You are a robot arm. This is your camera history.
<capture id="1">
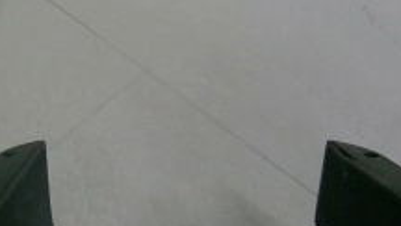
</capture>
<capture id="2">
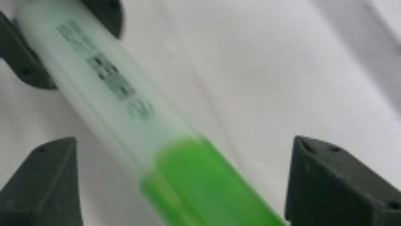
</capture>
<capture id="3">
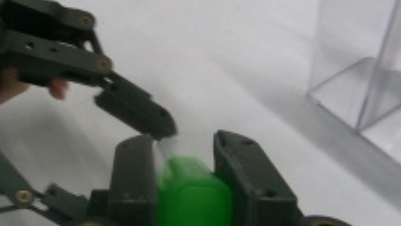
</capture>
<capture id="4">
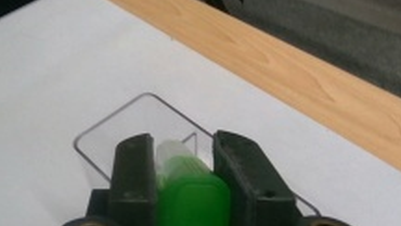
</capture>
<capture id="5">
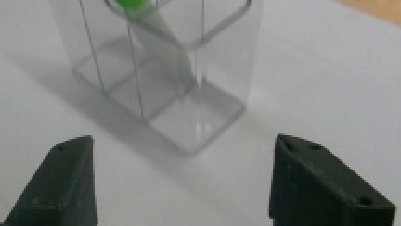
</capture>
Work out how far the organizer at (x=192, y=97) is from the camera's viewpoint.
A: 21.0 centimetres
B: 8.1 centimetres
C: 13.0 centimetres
A
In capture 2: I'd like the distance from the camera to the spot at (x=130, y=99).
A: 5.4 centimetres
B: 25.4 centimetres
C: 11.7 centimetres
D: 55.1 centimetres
C
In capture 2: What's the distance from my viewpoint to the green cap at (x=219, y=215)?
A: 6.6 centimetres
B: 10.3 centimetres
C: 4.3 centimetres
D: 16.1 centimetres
B
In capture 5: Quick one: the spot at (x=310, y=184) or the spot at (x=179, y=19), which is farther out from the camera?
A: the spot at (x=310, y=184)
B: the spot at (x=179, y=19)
B
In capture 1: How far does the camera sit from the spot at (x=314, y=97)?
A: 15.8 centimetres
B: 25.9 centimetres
A
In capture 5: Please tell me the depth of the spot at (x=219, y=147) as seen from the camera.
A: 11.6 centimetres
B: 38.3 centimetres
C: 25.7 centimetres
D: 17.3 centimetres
C
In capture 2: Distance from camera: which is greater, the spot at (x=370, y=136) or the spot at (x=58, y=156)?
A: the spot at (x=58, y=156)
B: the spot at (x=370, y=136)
B
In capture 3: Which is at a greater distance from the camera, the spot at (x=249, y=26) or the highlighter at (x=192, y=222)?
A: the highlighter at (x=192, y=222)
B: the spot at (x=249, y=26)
B
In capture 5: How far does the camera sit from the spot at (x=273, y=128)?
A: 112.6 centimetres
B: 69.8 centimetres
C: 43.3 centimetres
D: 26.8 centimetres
D
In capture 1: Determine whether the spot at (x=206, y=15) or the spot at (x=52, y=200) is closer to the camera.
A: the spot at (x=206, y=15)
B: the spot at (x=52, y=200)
B
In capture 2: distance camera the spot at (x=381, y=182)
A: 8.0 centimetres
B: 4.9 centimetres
A
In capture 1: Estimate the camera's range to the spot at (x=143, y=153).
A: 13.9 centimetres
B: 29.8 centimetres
A
